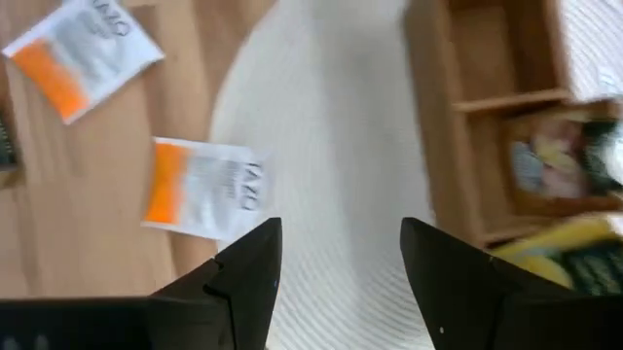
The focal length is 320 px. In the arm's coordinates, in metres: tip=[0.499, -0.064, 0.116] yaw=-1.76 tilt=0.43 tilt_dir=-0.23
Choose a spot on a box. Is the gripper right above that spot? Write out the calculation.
Box: pixel (506, 126)
Going straight down, the gripper lands at: (330, 214)
Gap right in the image ≈ 0.120 m
Gap up in the image ≈ 0.061 m
Image right, in the arm's axes = (cos(yaw), sin(yaw)) = (cos(-1.76), sin(-1.76)) = (-0.188, -0.982)
Image up, in the arm's axes = (-sin(yaw), cos(yaw)) = (0.982, -0.188)
Move = gap right × image right + gap up × image up = 0.120 × (-0.188, -0.982) + 0.061 × (0.982, -0.188) = (0.037, -0.129) m
Target = tip + move = (0.499, -0.064) + (0.037, -0.129) = (0.536, -0.193) m
Distance to move = √(0.037² + (-0.129)²) = 0.134 m
Lined up (within 0.02 m)? 0.134 ≥ 0.02, so no
